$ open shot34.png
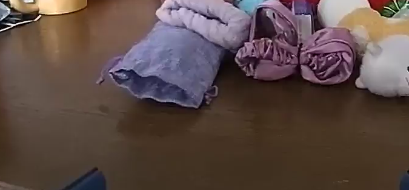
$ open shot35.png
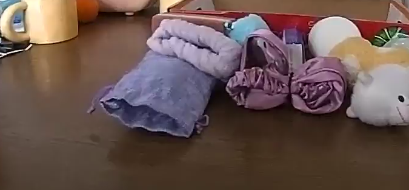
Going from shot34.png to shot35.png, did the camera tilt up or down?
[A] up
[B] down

[A]

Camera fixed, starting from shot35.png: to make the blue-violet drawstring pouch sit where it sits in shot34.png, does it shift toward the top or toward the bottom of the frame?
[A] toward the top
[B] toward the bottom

[A]

